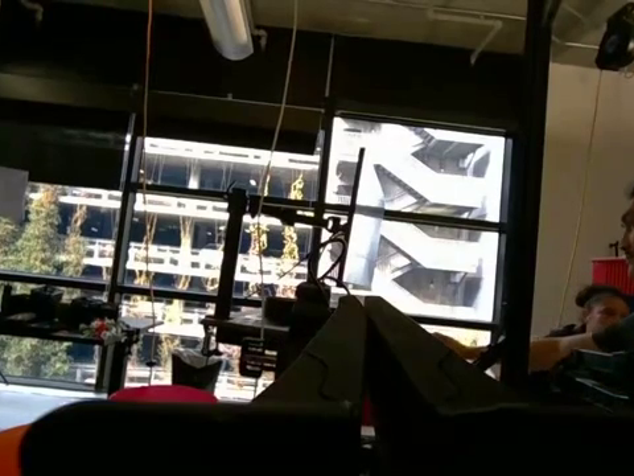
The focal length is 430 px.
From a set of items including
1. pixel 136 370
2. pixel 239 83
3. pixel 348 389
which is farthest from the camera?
pixel 239 83

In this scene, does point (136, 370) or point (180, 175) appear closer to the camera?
point (136, 370)

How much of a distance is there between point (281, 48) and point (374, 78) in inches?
30.68

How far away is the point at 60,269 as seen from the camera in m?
3.255

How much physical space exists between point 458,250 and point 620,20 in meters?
1.882

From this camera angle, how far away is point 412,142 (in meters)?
3.532

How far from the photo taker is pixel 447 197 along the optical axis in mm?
3528

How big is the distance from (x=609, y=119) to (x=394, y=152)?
1586 millimetres

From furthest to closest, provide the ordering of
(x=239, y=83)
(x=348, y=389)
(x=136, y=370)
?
(x=239, y=83) > (x=136, y=370) > (x=348, y=389)

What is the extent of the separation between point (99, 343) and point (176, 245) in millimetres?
1592

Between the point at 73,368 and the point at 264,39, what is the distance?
2927 millimetres

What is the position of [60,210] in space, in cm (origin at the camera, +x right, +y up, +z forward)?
(-199.5, 21.0, 327.1)

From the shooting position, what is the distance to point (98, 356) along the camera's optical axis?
120.06 inches

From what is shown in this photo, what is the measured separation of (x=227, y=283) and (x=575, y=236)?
2829 mm

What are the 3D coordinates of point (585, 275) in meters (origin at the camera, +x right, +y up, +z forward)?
(1.932, -0.271, 3.082)

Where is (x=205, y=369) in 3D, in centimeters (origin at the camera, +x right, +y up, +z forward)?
(-76.3, -89.7, 289.2)

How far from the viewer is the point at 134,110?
328.1cm

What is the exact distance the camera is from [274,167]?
3.418 meters

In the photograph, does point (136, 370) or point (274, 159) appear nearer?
point (136, 370)

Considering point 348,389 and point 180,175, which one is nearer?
point 348,389

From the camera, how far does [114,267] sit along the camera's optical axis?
10.784ft

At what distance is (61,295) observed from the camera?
215.4cm

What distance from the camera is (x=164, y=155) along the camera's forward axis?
11.055 ft
